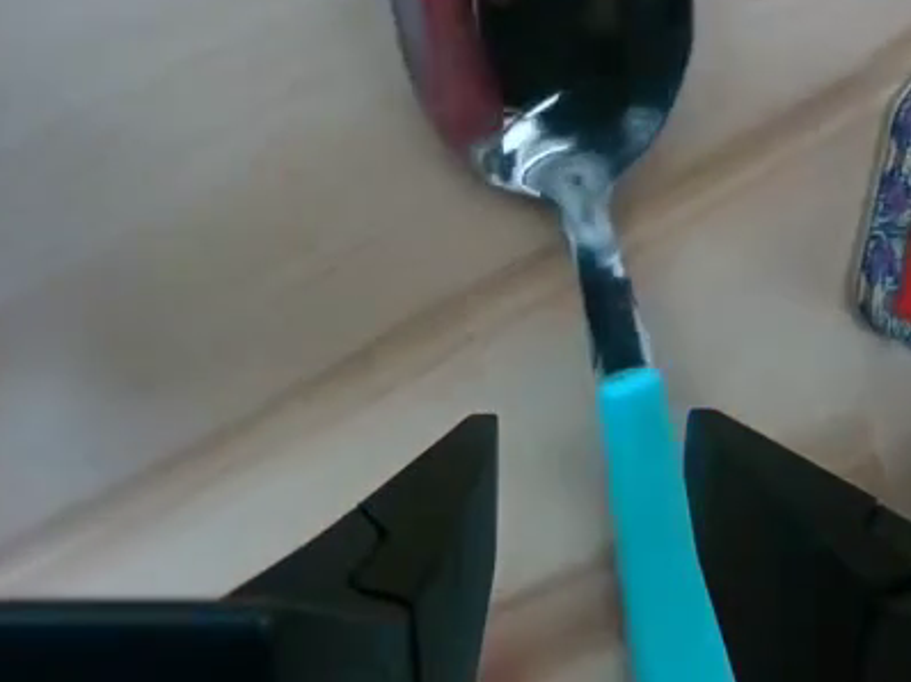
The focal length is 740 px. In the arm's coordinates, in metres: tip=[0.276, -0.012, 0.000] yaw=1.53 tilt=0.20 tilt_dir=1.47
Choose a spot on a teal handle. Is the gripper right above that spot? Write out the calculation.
Teal handle: pixel (658, 511)
Where the gripper would land: (592, 434)
Gap right in the picture ≈ 0.011 m
Gap up in the picture ≈ -0.014 m
Picture right, in the arm's axes = (cos(yaw), sin(yaw)) = (cos(1.53), sin(1.53)) = (0.041, 0.999)
Picture up, in the arm's axes = (-sin(yaw), cos(yaw)) = (-0.999, 0.041)
Move = gap right × picture right + gap up × picture up = 0.011 × (0.041, 0.999) + (-0.014) × (-0.999, 0.041) = (0.014, 0.010) m
Goal = tip + move = (0.276, -0.012) + (0.014, 0.010) = (0.290, -0.002) m
Distance to move = √(0.014² + 0.010²) = 0.017 m
Lined up (within 0.02 m)? 0.017 < 0.02, so yes
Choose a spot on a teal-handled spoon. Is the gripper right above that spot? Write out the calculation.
Teal-handled spoon: pixel (568, 147)
Where the gripper would land: (592, 434)
Gap right in the picture ≈ -0.004 m
Gap up in the picture ≈ 0.043 m
Picture right, in the arm's axes = (cos(yaw), sin(yaw)) = (cos(1.53), sin(1.53)) = (0.041, 0.999)
Picture up, in the arm's axes = (-sin(yaw), cos(yaw)) = (-0.999, 0.041)
Move = gap right × picture right + gap up × picture up = -0.004 × (0.041, 0.999) + 0.043 × (-0.999, 0.041) = (-0.043, -0.002) m
Goal = tip + move = (0.276, -0.012) + (-0.043, -0.002) = (0.233, -0.014) m
Distance to move = √((-0.043)² + (-0.002)²) = 0.043 m
Lined up (within 0.02 m)? 0.043 ≥ 0.02, so no
